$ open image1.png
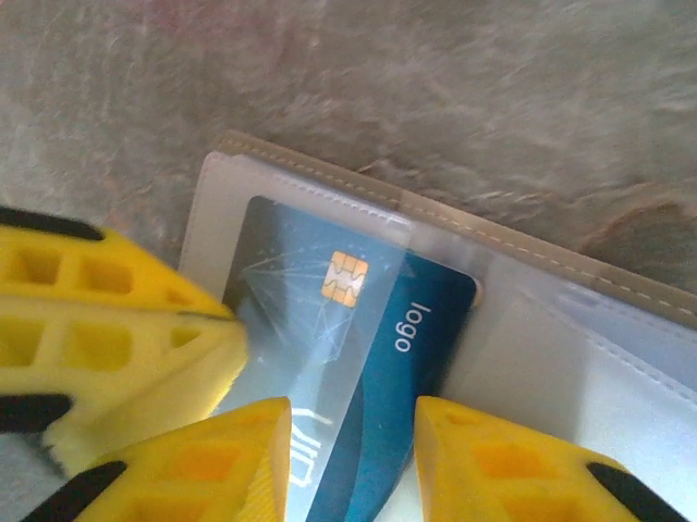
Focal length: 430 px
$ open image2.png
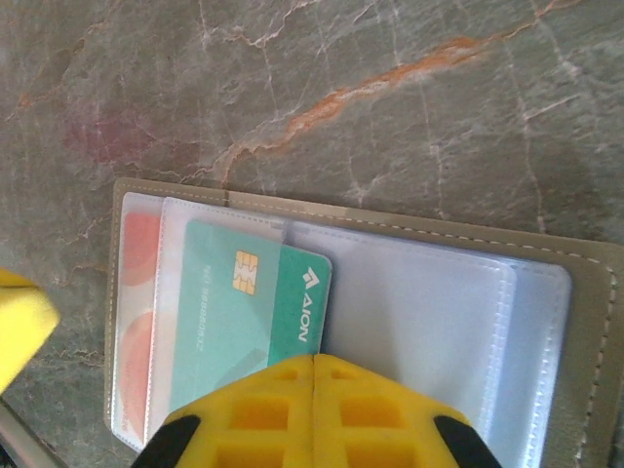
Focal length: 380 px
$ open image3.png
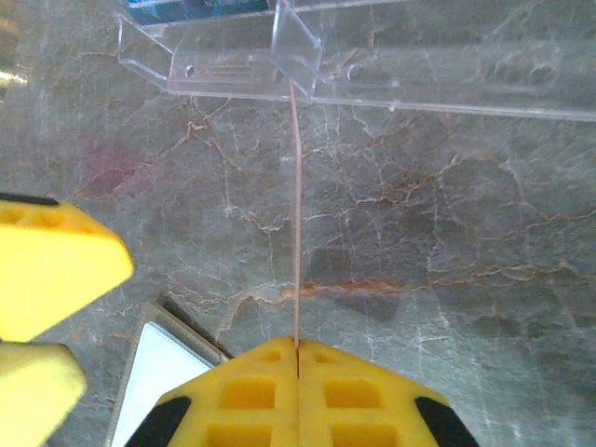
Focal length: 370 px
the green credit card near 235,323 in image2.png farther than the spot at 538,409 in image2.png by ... 3.6 centimetres
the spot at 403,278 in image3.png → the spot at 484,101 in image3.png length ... 6.4 centimetres
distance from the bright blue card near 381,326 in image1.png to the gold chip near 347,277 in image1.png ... 1.3 centimetres
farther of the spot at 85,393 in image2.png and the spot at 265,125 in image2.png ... the spot at 85,393 in image2.png
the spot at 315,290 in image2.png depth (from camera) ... 9.6 centimetres
